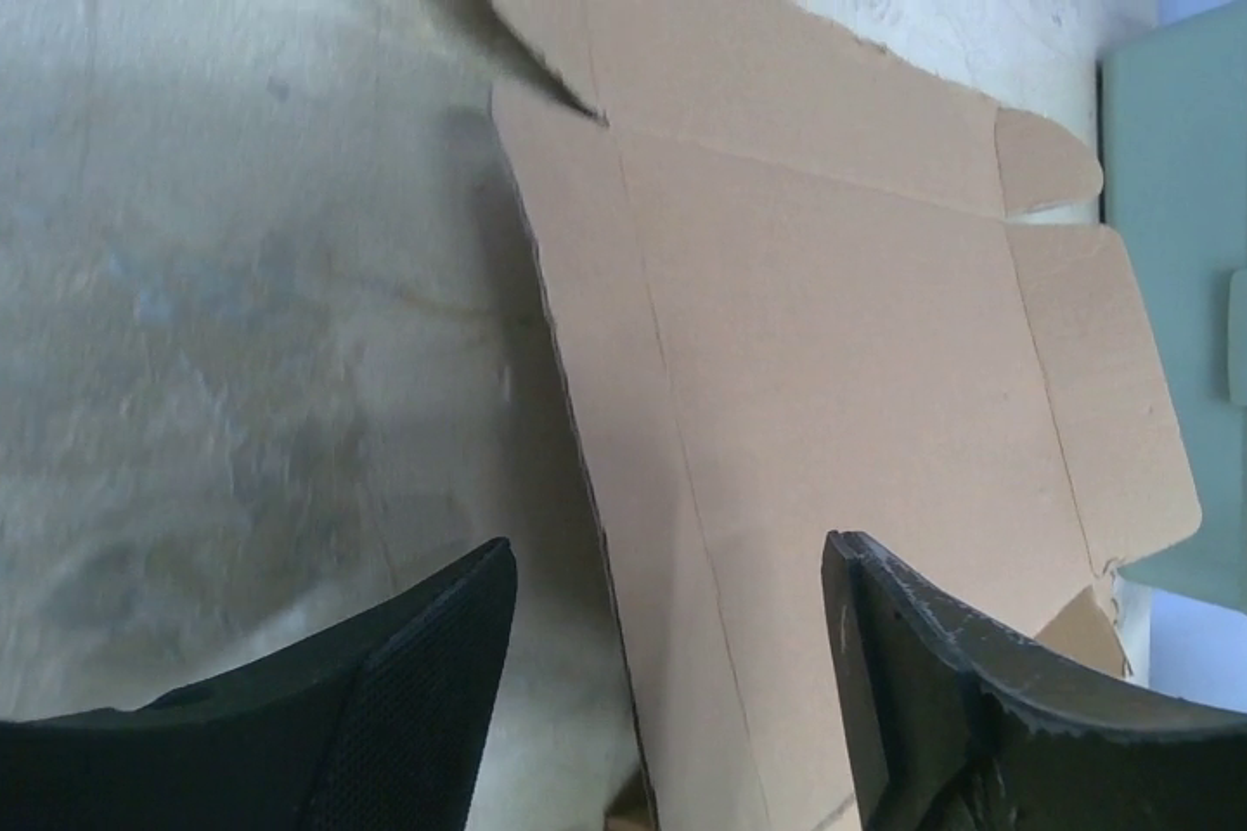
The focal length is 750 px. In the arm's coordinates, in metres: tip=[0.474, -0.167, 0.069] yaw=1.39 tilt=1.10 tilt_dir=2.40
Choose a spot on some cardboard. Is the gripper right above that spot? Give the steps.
Cardboard: pixel (858, 355)
Where the gripper would land: (623, 535)
Gap right in the picture ≈ 0.106 m
Gap up in the picture ≈ 0.048 m
Picture right, in the arm's axes = (cos(yaw), sin(yaw)) = (cos(1.39), sin(1.39)) = (0.180, 0.984)
Picture up, in the arm's axes = (-sin(yaw), cos(yaw)) = (-0.984, 0.180)
Move = gap right · picture right + gap up · picture up = 0.106 · (0.180, 0.984) + 0.048 · (-0.984, 0.180) = (-0.028, 0.113) m
Target = tip + move = (0.474, -0.167) + (-0.028, 0.113) = (0.446, -0.054) m
Distance to move = √((-0.028)² + 0.113²) = 0.116 m
Lined up (within 0.02 m)? 0.116 ≥ 0.02, so no
